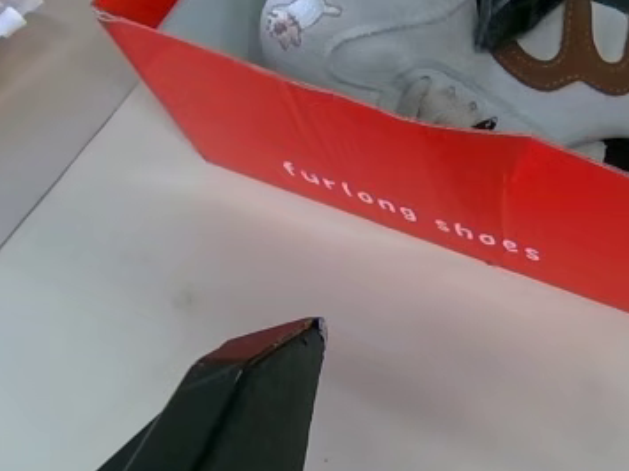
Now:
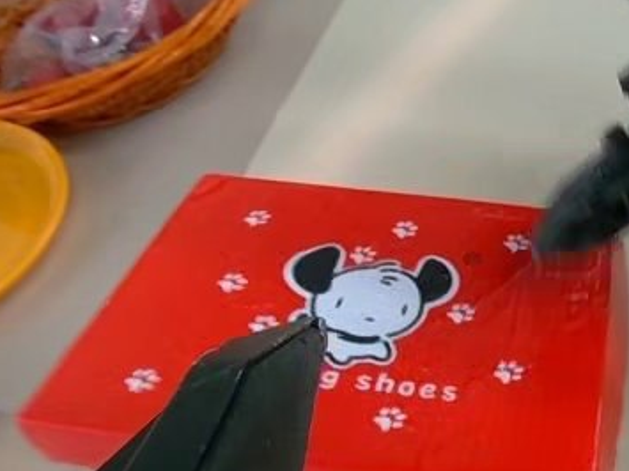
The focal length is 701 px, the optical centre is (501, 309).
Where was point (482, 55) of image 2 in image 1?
out of view
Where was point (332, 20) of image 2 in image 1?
out of view
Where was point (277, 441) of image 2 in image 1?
on the gripper
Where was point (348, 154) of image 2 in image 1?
out of view
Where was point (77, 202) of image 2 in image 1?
out of view
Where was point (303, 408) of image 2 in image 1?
on the gripper
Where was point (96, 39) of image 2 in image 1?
out of view
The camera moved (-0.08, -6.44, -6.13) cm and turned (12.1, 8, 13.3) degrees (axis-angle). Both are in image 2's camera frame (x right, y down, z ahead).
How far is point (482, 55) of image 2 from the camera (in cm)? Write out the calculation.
Match in image 1: out of view, so can't triangulate
Depth by eye: about 48.1 cm
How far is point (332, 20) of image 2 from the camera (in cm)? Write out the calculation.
Match in image 1: out of view, so can't triangulate
Depth by eye: about 52.3 cm
